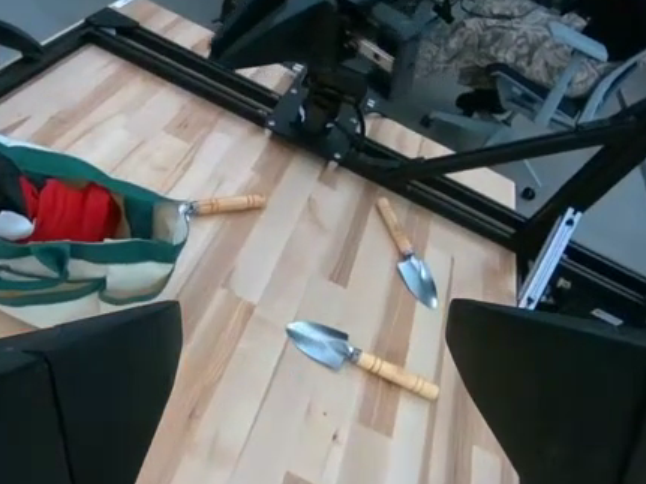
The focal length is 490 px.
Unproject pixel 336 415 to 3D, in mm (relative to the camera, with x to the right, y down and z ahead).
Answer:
(12, 170, 478)

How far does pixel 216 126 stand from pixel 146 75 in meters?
0.14

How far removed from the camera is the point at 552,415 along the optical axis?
0.08 meters

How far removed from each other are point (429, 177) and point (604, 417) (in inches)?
27.64

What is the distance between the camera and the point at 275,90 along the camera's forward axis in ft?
2.56

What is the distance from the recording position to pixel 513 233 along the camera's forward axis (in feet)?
2.49

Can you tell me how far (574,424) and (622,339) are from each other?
0.053 feet

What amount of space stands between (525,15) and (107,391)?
7.516ft

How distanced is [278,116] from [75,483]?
68.5 cm

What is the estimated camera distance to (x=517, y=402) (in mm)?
91

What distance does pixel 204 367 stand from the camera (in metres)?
0.46

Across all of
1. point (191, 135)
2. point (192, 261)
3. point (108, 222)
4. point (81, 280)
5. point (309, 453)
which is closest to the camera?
point (81, 280)

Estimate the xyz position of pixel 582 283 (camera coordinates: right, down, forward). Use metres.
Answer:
(0.383, 0.063, 0.761)

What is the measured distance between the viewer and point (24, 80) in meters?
0.59

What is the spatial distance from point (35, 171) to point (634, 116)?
2.092 ft

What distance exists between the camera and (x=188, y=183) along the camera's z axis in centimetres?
59.6

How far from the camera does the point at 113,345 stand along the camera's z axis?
76mm

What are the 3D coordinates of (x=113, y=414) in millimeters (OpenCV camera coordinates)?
(-35, 28, 77)

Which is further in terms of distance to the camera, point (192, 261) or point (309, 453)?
point (192, 261)

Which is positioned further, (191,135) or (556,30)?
(556,30)

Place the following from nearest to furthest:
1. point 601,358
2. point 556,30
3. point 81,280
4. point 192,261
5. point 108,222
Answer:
point 601,358 → point 81,280 → point 108,222 → point 192,261 → point 556,30

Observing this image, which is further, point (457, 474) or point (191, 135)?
point (191, 135)

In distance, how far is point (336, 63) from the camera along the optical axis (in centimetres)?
35.1
